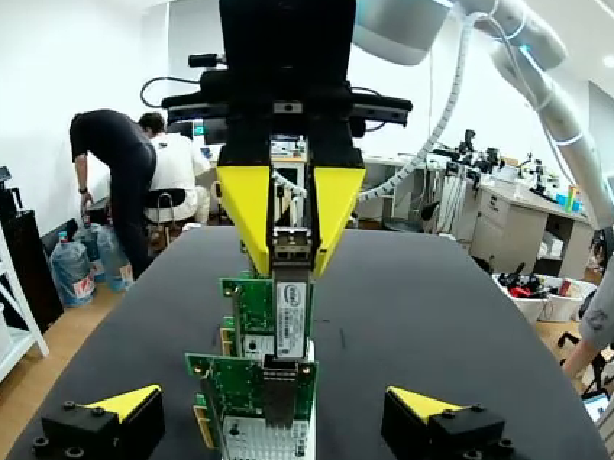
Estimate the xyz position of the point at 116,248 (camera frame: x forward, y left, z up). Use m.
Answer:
(1.636, 1.180, -0.076)

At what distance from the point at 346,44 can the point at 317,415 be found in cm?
30.5

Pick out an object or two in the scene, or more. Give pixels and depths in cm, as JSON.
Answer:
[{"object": "network port", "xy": [286, 392], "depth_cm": 12.4}, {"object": "optical module", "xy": [291, 307], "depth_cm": 11.9}]

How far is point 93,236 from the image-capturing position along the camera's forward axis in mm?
1681

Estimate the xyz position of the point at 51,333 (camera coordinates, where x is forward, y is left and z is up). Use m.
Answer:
(1.261, 1.516, -0.556)

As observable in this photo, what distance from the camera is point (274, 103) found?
17.4 cm

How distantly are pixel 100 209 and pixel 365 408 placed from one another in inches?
91.28

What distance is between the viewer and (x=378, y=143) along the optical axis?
9.641 ft

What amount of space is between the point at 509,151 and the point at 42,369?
14.177ft

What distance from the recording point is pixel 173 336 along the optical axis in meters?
0.353

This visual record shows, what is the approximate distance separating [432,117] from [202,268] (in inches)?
118.18

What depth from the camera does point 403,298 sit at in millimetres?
469

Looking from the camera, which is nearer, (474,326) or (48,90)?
(474,326)

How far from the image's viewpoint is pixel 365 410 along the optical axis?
26.4cm

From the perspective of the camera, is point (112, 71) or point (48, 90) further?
point (112, 71)

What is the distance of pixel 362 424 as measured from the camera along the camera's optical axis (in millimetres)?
247

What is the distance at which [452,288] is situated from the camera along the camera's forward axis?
50.6 cm

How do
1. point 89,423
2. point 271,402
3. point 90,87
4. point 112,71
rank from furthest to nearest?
point 112,71, point 90,87, point 271,402, point 89,423
